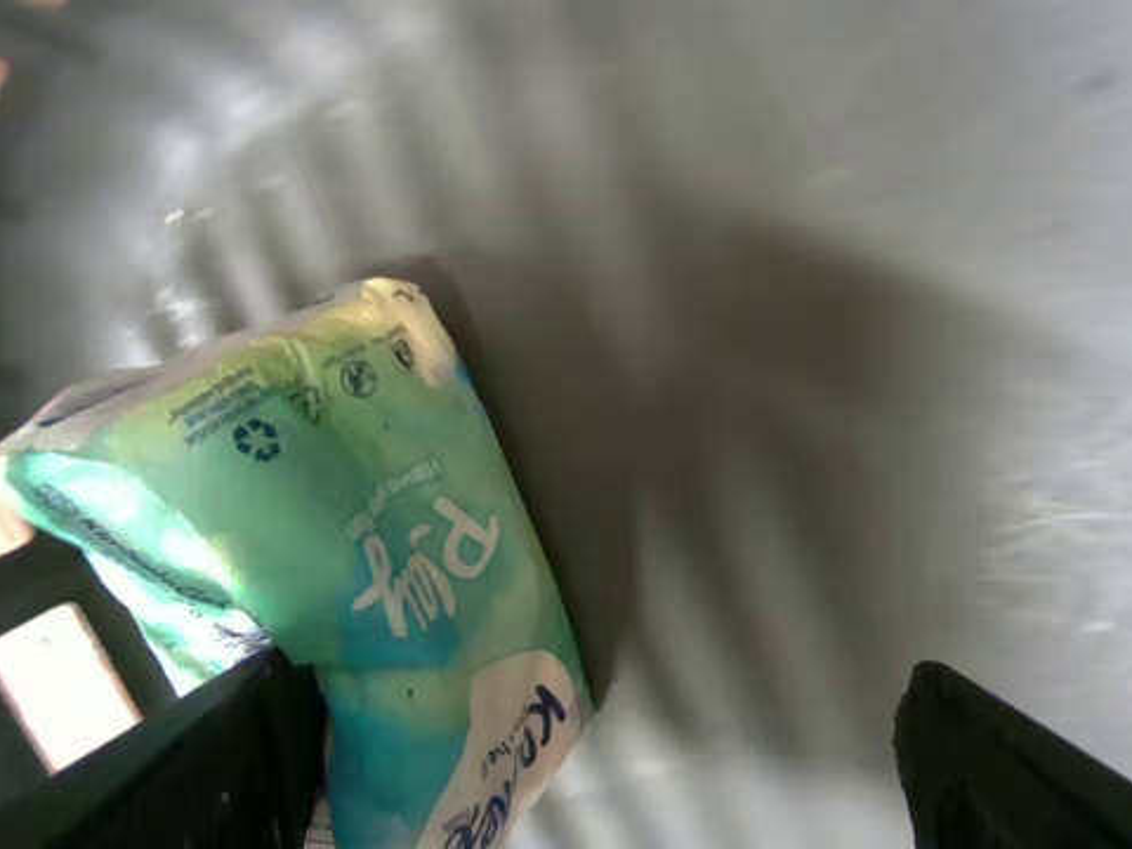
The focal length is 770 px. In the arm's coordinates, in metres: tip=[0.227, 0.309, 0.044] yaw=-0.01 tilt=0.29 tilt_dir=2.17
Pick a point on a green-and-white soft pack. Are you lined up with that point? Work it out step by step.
Green-and-white soft pack: pixel (354, 555)
Where the gripper would land: (622, 613)
Error right in the image: about -0.025 m
Error up in the image: about 0.021 m
Image right, in the arm's axes = (cos(yaw), sin(yaw)) = (cos(-0.01), sin(-0.01)) = (1.000, -0.010)
Image up, in the arm's axes = (-sin(yaw), cos(yaw)) = (0.010, 1.000)
Move = error right * image right + error up * image up = -0.025 * (1.000, -0.010) + 0.021 * (0.010, 1.000) = (-0.025, 0.021) m
Goal = tip + move = (0.227, 0.309) + (-0.025, 0.021) = (0.202, 0.330) m
Length of the move = sqrt((-0.025)^2 + 0.021^2) = 0.033 m
Lined up (within 0.02 m)? 0.033 >= 0.02, so no
